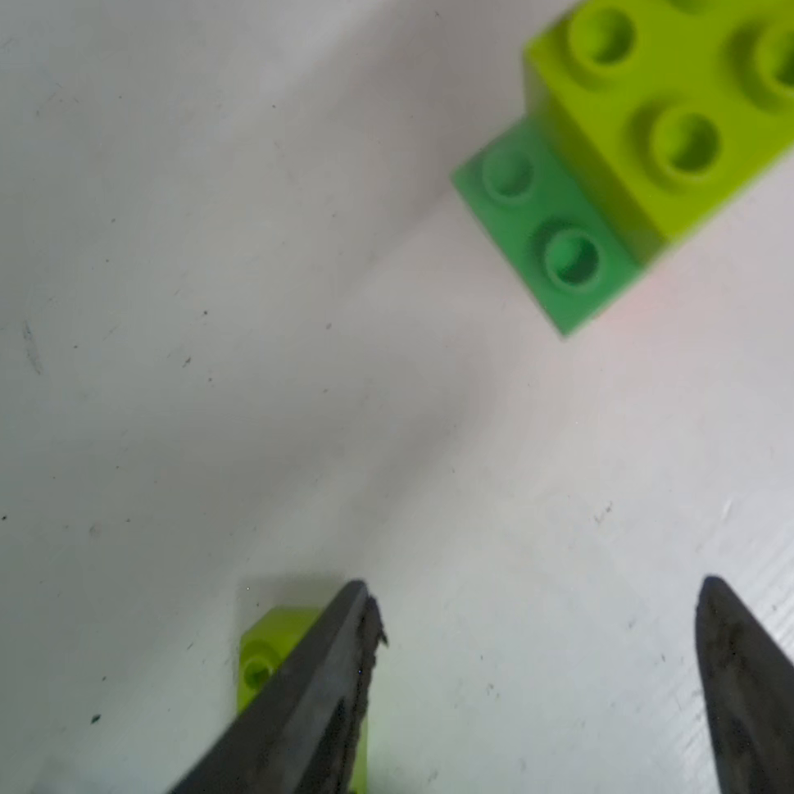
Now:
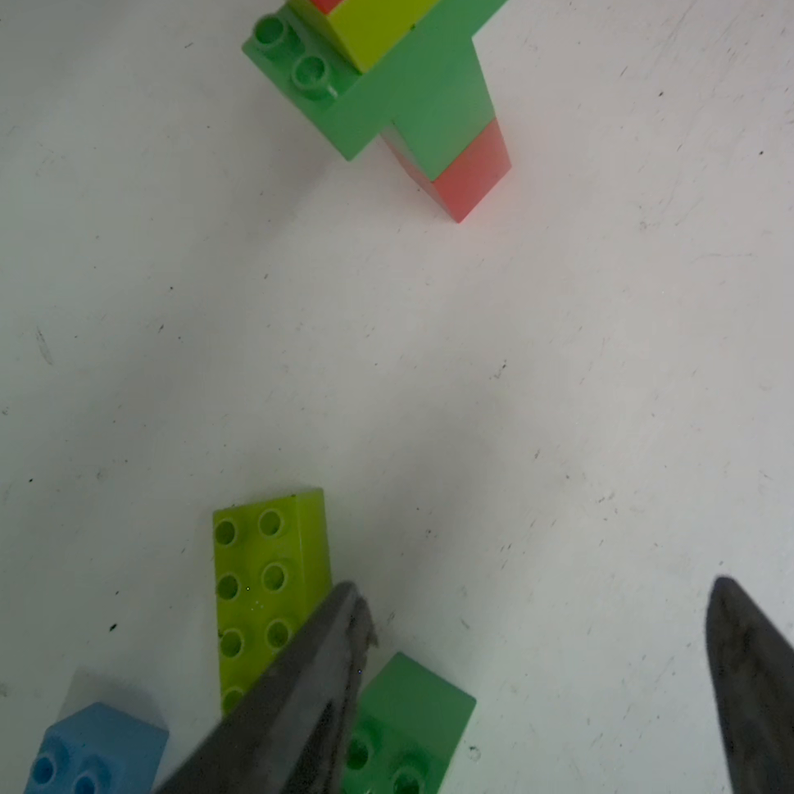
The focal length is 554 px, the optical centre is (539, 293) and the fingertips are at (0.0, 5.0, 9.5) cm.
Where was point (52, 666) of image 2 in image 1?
[16, 749]
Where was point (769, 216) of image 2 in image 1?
out of view
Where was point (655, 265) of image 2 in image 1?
out of view
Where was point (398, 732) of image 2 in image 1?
out of view
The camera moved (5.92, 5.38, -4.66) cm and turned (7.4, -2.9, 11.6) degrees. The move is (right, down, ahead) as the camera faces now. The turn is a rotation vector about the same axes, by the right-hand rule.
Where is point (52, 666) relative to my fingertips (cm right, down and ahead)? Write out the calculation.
In image 1: (16, 749)
Lens distortion: small
Without the rotation = (16, 749) rotated by (-7.4, 2.9, -11.6) degrees = (117, 967)
Disparity in y = 967 - 666 = 301 px
Pixels from centre = 967 - 293 = 674 px
Depth = (focal length * move down - pixels from centre * move ahead) / disparity = (554 * 5.38 - 674 * (-4.66)) / 301 = (2980.52 - (-3140.84)) / 301 = 6121.36 / 301 = 20.3 cm
Right of the camera ≈ -17.9 cm
Down from the camera ≈ 12.9 cm
Offset = (right, down, depth) - fingertips = (-17.9, 12.9, 20.3) - (0.0, 5.0, 9.5) = (-17.9, 7.9, 10.8) cm
Between the fingers? no
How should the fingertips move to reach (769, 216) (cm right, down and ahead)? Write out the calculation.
In image 1: out of view, so can't triangulate
Estimated depth ≈ 21.4 cm
Right of the camera ≈ 8.9 cm
Down from the camera ≈ -2.8 cm
Offset = (right, down, depth) - fingertips = (8.9, -2.8, 21.4) - (0.0, 5.0, 9.5) = (8.9, -7.8, 11.9) cm
Between the fingers? no
